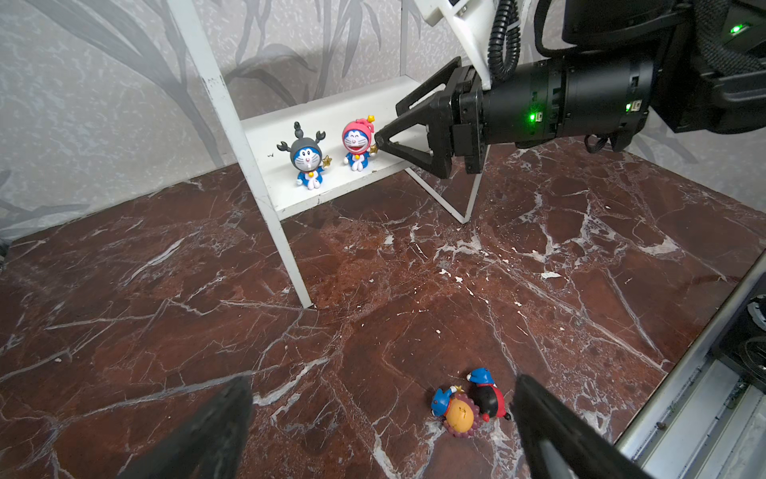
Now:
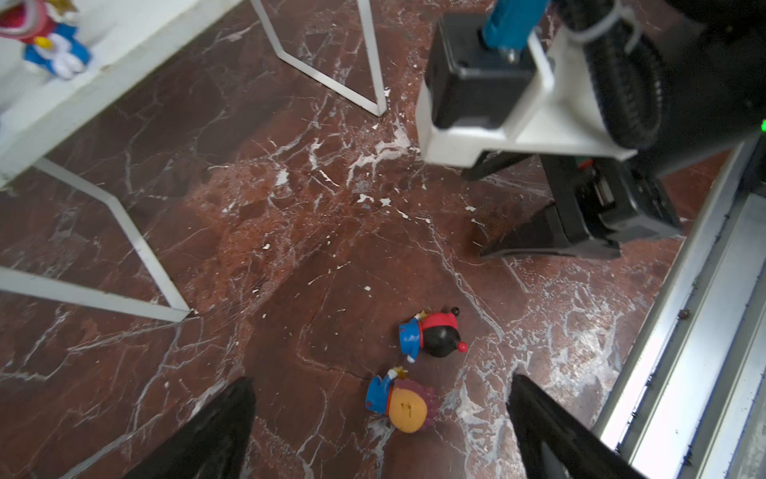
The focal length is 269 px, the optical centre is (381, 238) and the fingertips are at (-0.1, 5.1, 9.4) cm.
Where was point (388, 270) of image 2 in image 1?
[454, 325]
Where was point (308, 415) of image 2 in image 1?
[383, 401]
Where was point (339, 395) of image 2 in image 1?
[408, 395]
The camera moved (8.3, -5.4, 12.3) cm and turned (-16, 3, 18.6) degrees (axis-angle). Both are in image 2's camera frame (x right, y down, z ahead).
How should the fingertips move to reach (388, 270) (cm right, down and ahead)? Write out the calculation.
Same point in image 1: (454, 325)
Lens distortion: small
Without the rotation = (454, 325) rotated by (16, -3, -18.6) degrees = (448, 224)
Disparity in x = 448 − 388 = 60 px
Pixels from centre = 448 − 381 = 67 px
Depth = (focal length × move right − pixels from centre × move ahead) ÷ disparity = (269 × 8.3 − 67 × 12.3) ÷ 60 = (2232.7 − 824.1) ÷ 60 = 1408.6 ÷ 60 = 23.5 cm
Right of the camera ≈ 0.6 cm
Down from the camera ≈ 2.6 cm
Offset = (right, down, depth) − fingertips = (0.6, 2.6, 23.5) − (-0.1, 5.1, 9.4) = (0.7, -2.5, 14.1) cm
Would closing now pinch that exact spot? no
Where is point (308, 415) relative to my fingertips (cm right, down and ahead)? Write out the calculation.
Same point in image 1: (383, 401)
Lens distortion: small
Without the rotation = (383, 401) rotated by (16, -3, -18.6) degrees = (404, 306)
Disparity in y = 306 − 415 = -109 px
Pixels from centre = 306 − 238 = 68 px
Depth = (focal length × move down − pixels from centre × move ahead) ÷ disparity = (269 × (-5.4) − 68 × 12.3) ÷ (-109) = (-1452.6 − 836.4) ÷ (-109) = -2289 ÷ (-109) = 21.0 cm
Right of the camera ≈ -5.8 cm
Down from the camera ≈ 12.9 cm
Offset = (right, down, depth) − fingertips = (-5.8, 12.9, 21.0) − (-0.1, 5.1, 9.4) = (-5.7, 7.8, 11.6) cm
Would closing now pinch that exact spot? no
